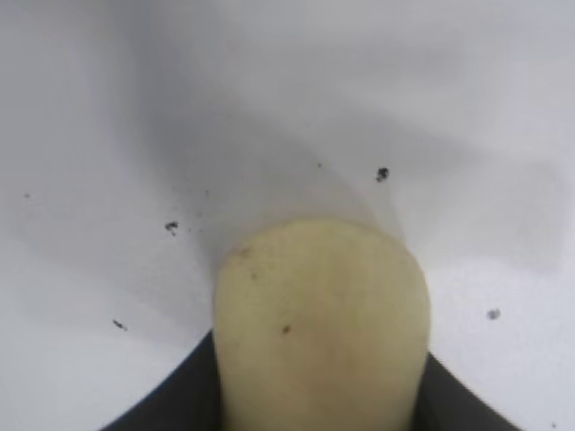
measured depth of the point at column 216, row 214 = 5 in
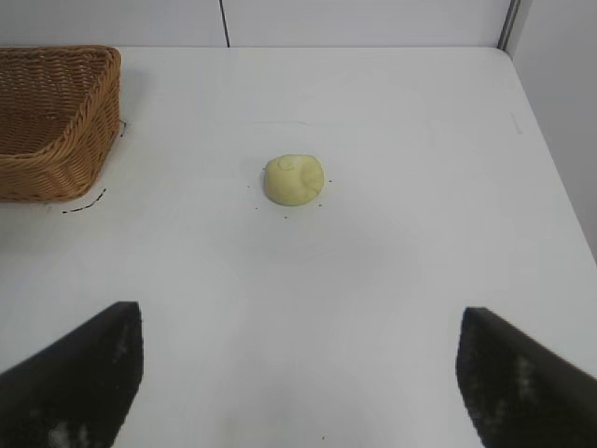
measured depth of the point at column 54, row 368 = 3 in
